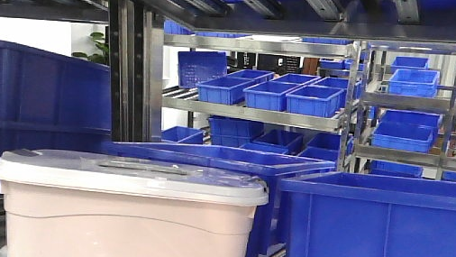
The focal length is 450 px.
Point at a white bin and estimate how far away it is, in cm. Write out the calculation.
Location: (126, 228)
Opposite edges: (5, 217), (249, 234)
Apparent size = √((249 - 5)² + (234 - 217)²) = 245 px
Real size ≈ 27.8 cm
Distance from the camera = focal length × real size / apparent size = 450 × 27.8 / 245 = 51.1 cm
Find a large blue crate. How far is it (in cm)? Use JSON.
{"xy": [420, 253], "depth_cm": 55.0}
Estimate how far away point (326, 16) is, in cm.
91.8
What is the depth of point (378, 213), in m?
0.56
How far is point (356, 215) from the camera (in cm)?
57.1
